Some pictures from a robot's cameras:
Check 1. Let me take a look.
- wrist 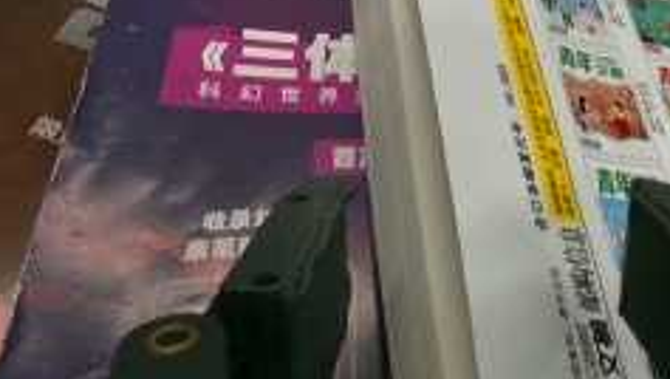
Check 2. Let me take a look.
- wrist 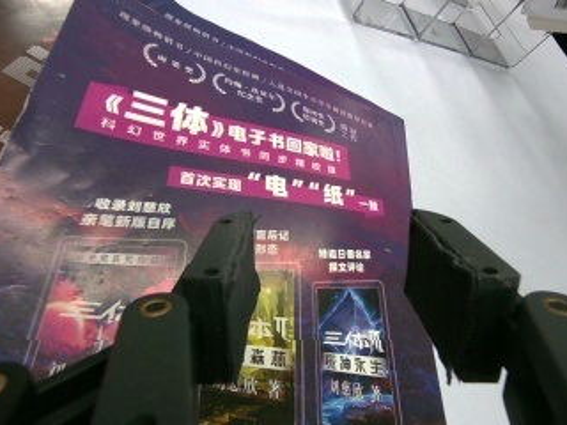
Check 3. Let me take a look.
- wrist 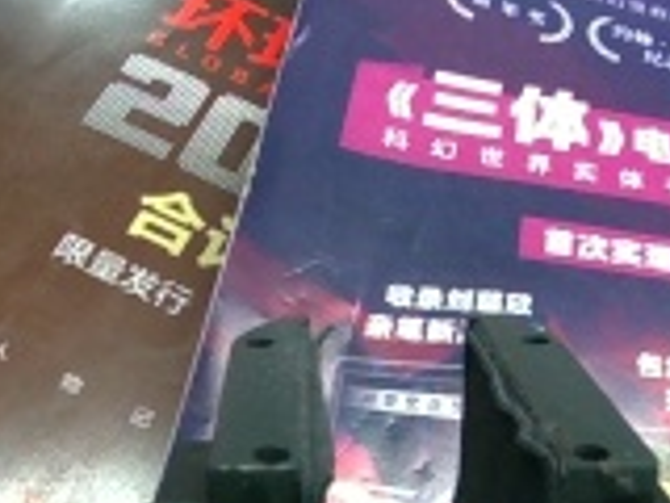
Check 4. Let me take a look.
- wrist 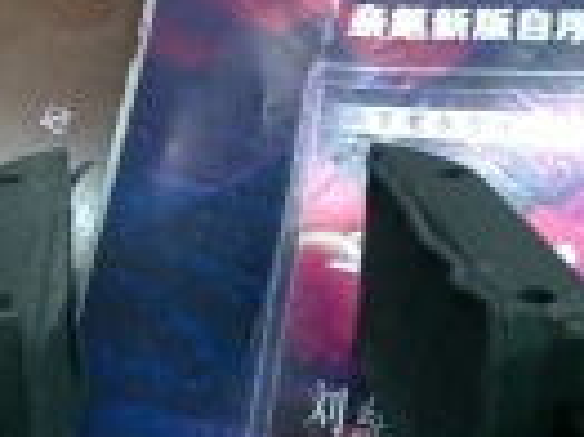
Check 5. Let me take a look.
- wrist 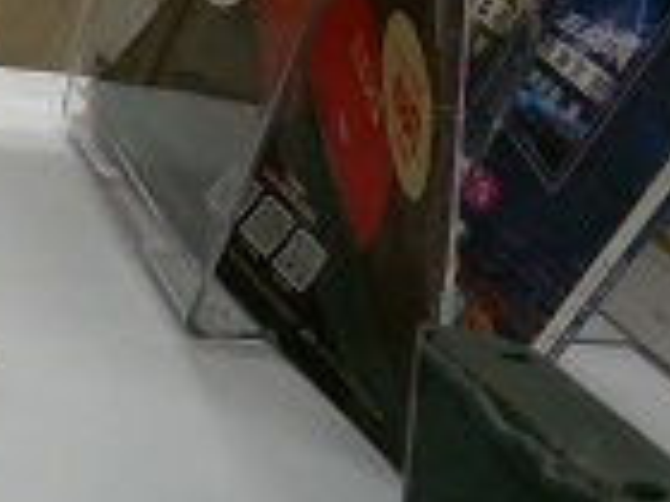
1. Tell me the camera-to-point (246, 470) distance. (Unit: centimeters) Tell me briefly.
Roughly 28.9cm.
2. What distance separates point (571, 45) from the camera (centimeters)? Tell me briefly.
Around 32.7cm.
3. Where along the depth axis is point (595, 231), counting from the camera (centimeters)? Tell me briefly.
The camera is 31.2cm from point (595, 231).
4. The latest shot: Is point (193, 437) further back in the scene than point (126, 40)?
nope
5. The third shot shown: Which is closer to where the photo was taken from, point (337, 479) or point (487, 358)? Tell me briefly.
Point (487, 358), it seems.
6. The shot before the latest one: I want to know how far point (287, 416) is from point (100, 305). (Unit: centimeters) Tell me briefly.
2.3cm or so.
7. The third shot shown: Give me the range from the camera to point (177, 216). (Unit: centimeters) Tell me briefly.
Approximately 16.5cm.
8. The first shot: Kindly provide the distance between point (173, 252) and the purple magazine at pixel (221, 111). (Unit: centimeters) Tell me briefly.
Close to 3.7cm.
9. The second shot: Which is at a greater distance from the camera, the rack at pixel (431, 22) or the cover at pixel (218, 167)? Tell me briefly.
The rack is farther.
